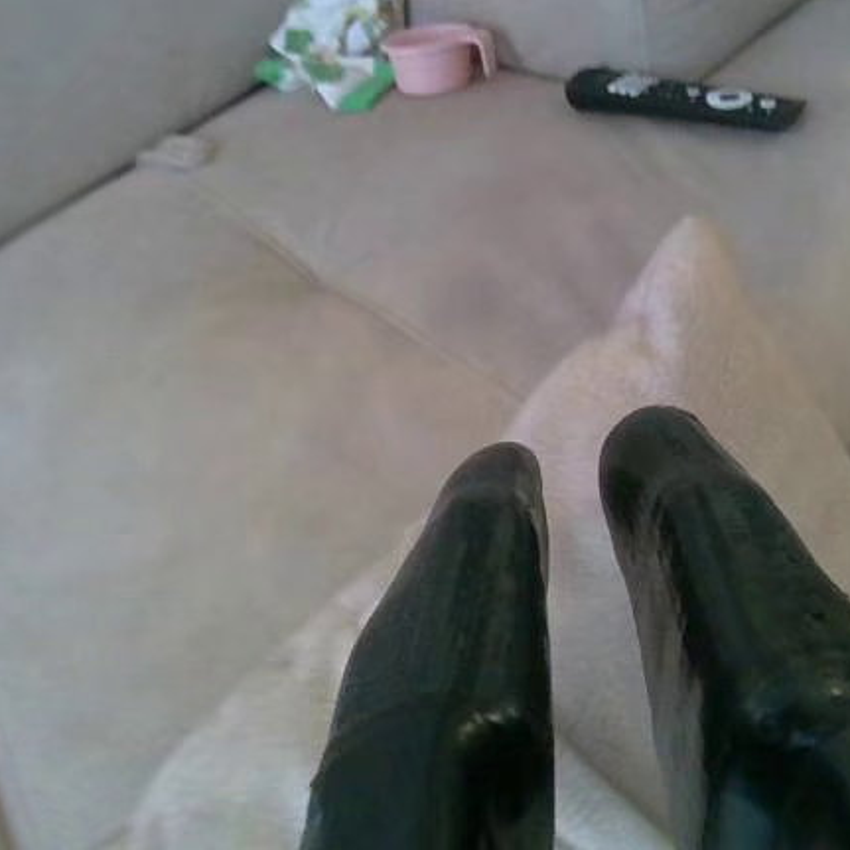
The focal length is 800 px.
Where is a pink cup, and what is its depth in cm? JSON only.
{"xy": [430, 56], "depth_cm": 64.9}
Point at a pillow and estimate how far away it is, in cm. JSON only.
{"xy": [689, 346], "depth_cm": 20.9}
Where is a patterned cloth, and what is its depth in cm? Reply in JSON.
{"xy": [326, 42], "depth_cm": 75.9}
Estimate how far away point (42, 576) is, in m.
0.433
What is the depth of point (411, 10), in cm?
74.2
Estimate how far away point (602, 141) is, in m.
0.550
